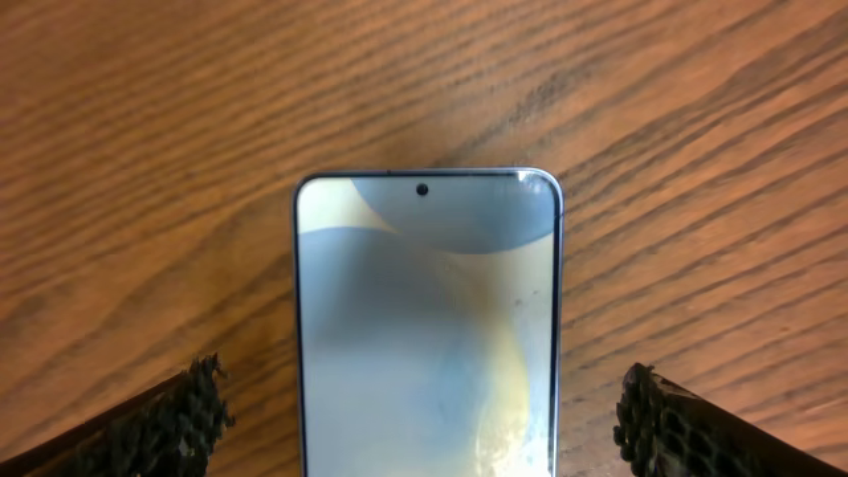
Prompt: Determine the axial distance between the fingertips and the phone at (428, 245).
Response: Close to 3.4 centimeters.

